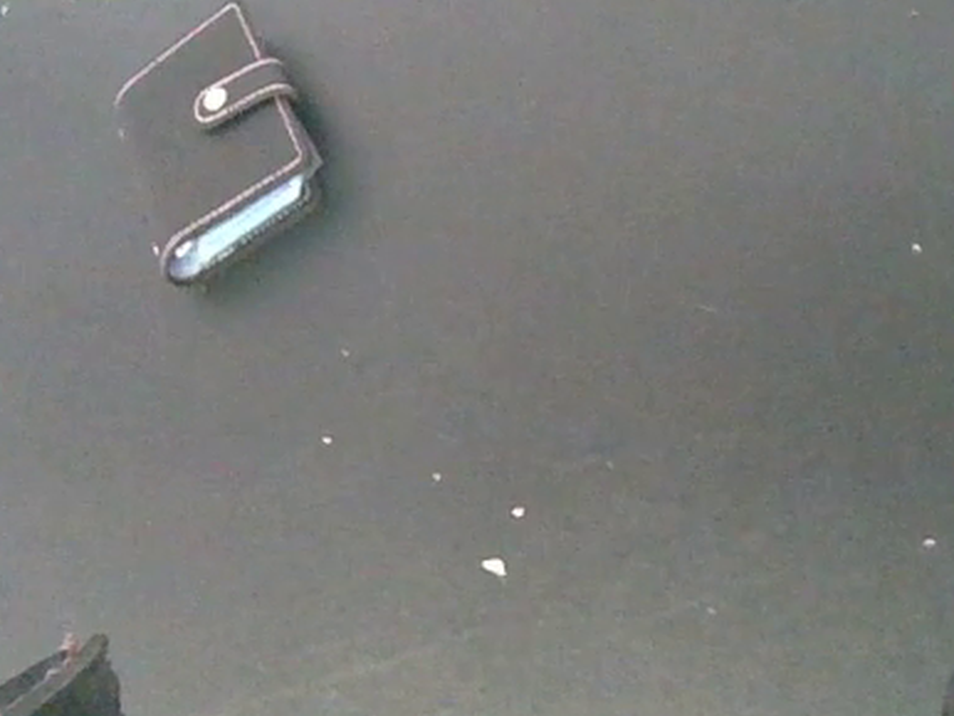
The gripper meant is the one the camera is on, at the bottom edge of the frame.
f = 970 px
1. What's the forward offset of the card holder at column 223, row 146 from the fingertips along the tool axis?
~30.5 centimeters.
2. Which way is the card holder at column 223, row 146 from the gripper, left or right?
Left.
